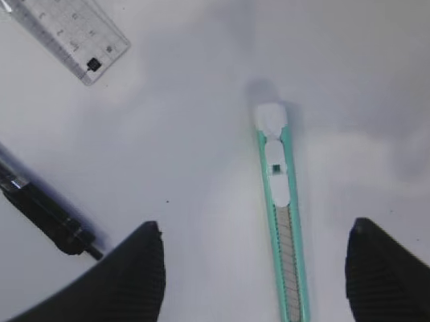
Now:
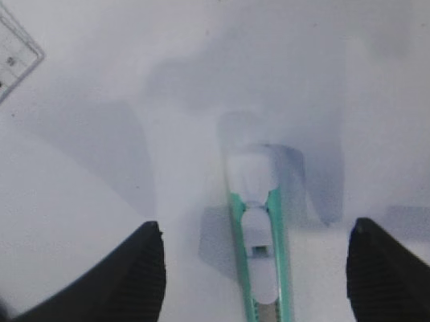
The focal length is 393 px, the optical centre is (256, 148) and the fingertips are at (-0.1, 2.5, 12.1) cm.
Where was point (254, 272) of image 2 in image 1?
[273, 185]
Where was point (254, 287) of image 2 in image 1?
[273, 195]
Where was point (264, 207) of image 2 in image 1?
[278, 139]
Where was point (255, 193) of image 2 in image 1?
[273, 129]
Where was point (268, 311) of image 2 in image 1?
[282, 211]
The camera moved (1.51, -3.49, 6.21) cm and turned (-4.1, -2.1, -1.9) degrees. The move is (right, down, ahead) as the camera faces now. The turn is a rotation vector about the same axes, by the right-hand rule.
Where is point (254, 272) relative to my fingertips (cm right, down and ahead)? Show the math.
In image 1: (273, 185)
Lens distortion: small
With the camera's turn undone = (273, 185) rotated by (4.1, 2.1, 1.9) degrees = (287, 158)
Disparity in y = 158 - 272 = -114 px
Pixels from centre = 158 - 148 = 10 px
Depth = (focal length · move down - pixels from centre · move ahead) / disparity = (393 · (-3.49) - 10 · 6.21) / (-114) = (-1371.57 - 62.1) / (-114) = -1433.67 / (-114) = 12.6 cm
Right of the camera = (x - centre x) · depth / focal length = (254 - 256) · 12.6 / 393 = -0.1 cm
Down from the camera = (y - centre y) · depth / focal length = (272 - 148) · 12.6 / 393 = 4.0 cm
Offset = (right, down, depth) - fingertips = (-0.1, 4.0, 12.6) - (-0.1, 2.5, 12.1) = (0.0, 1.5, 0.5) cm
Would the fingertips close on that exact spot? maybe
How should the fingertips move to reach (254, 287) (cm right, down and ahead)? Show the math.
In image 1: (273, 195)
Lens distortion: small
With the camera's turn undone = (273, 195) rotated by (4.1, 2.1, 1.9) degrees = (286, 168)
Disparity in y = 168 - 287 = -119 px
Pixels from centre = 168 - 148 = 20 px
Depth = (focal length · move down - pixels from centre · move ahead) / disparity = (393 · (-3.49) - 20 · 6.21) / (-119) = (-1371.57 - 124.2) / (-119) = -1495.77 / (-119) = 12.6 cm
Right of the camera = (x - centre x) · depth / focal length = (254 - 256) · 12.6 / 393 = -0.1 cm
Down from the camera = (y - centre y) · depth / focal length = (287 - 148) · 12.6 / 393 = 4.5 cm
Offset = (right, down, depth) - fingertips = (-0.1, 4.5, 12.6) - (-0.1, 2.5, 12.1) = (0.0, 2.0, 0.5) cm
Would the fingertips close on that exact spot? no
